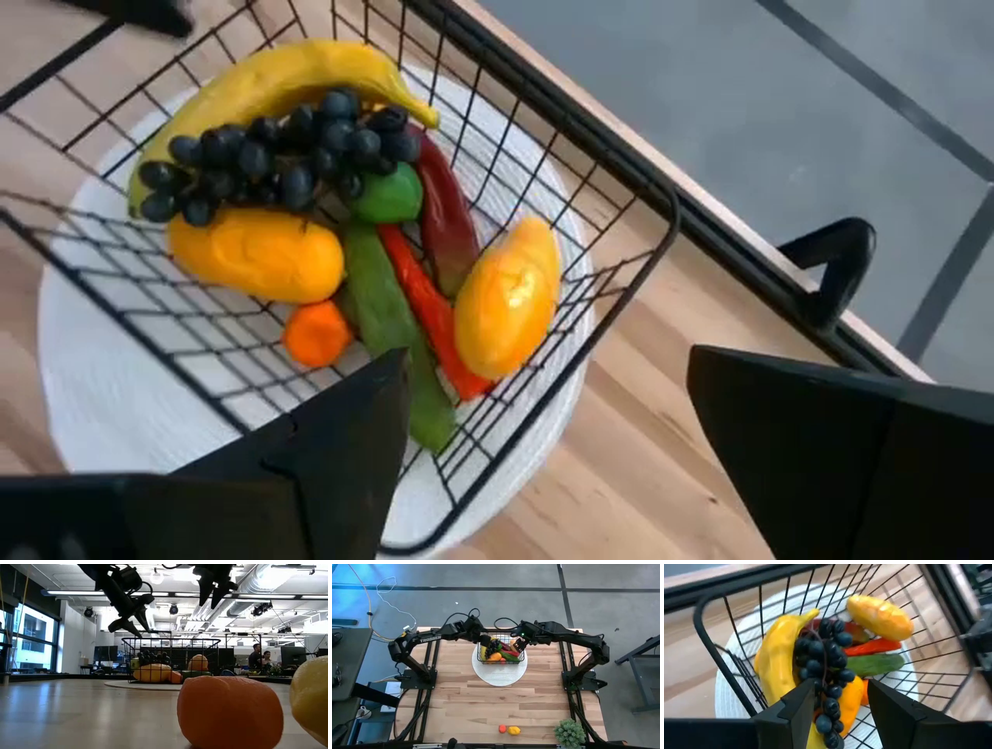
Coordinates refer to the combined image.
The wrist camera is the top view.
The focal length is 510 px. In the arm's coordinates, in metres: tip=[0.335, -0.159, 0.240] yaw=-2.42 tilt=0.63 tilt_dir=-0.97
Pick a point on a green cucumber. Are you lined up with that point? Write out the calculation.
Green cucumber: pixel (381, 317)
Spot straight below the gripper: (492, 399)
Error right in the picture: about -0.073 m
Error up in the picture: about 0.048 m
Picture right, in the arm's axes = (cos(yaw), sin(yaw)) = (cos(-2.42), sin(-2.42)) = (-0.751, -0.661)
Picture up, in the arm's axes = (-sin(yaw), cos(yaw)) = (0.661, -0.751)
Move = error right * picture right + error up * picture up = -0.073 * (-0.751, -0.661) + 0.048 * (0.661, -0.751) = (0.087, 0.012) m
New position = tip + move = (0.335, -0.159) + (0.087, 0.012) = (0.422, -0.147) m
Distance to move = sqrt(0.087^2 + 0.012^2) = 0.088 m
Lined up (within 0.02 m)? 0.088 >= 0.02, so no
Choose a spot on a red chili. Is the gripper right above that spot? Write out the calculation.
Red chili: pixel (437, 296)
Spot straight below the gripper: (492, 399)
Error right in the picture: about -0.039 m
Error up in the picture: about 0.066 m
Picture right, in the arm's axes = (cos(yaw), sin(yaw)) = (cos(-2.42), sin(-2.42)) = (-0.751, -0.661)
Picture up, in the arm's axes = (-sin(yaw), cos(yaw)) = (0.661, -0.751)
Move = error right * picture right + error up * picture up = -0.039 * (-0.751, -0.661) + 0.066 * (0.661, -0.751) = (0.073, -0.024) m
New position = tip + move = (0.335, -0.159) + (0.073, -0.024) = (0.408, -0.183) m
Distance to move = sqrt(0.073^2 + (-0.024)^2) = 0.077 m
Lined up (within 0.02 m)? 0.077 >= 0.02, so no
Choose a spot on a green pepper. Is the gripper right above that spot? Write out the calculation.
Green pepper: pixel (391, 193)
Spot straight below the gripper: (492, 399)
Error right in the picture: about -0.069 m
Error up in the picture: about 0.125 m
Picture right, in the arm's axes = (cos(yaw), sin(yaw)) = (cos(-2.42), sin(-2.42)) = (-0.751, -0.661)
Picture up, in the arm's axes = (-sin(yaw), cos(yaw)) = (0.661, -0.751)
Move = error right * picture right + error up * picture up = -0.069 * (-0.751, -0.661) + 0.125 * (0.661, -0.751) = (0.134, -0.048) m
New position = tip + move = (0.335, -0.159) + (0.134, -0.048) = (0.469, -0.207) m
Distance to move = sqrt(0.134^2 + (-0.048)^2) = 0.142 m
Lined up (within 0.02 m)? 0.142 >= 0.02, so no
